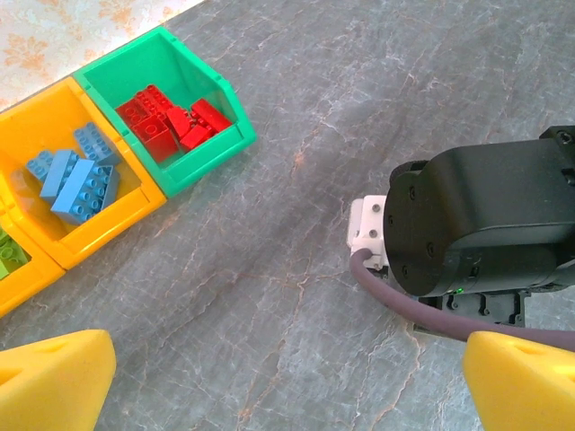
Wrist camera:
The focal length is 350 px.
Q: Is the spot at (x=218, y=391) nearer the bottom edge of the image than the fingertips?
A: Yes.
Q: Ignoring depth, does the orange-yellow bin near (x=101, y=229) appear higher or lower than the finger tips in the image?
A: In the image, the orange-yellow bin near (x=101, y=229) appears higher than the finger tips.
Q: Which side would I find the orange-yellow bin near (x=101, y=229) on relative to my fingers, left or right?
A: To reach the orange-yellow bin near (x=101, y=229), the hand has to go left.
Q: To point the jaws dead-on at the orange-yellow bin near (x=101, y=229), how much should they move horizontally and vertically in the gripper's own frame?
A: The in-plane displacement from the gripper axis to the orange-yellow bin near (x=101, y=229) amounts to 18.7 cm to the left and 9.3 cm down.
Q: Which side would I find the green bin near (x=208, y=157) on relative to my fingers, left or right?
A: To reach the green bin near (x=208, y=157), the hand has to go left.
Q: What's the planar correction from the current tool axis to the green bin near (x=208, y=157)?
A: To center the green bin near (x=208, y=157) on the tool axis, the gripper moves 8.6 cm to the left and 3.8 cm down.
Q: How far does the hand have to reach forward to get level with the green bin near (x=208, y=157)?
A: In the pointing direction, the distance still to close between the jaws and the green bin near (x=208, y=157) is 30.2 cm.
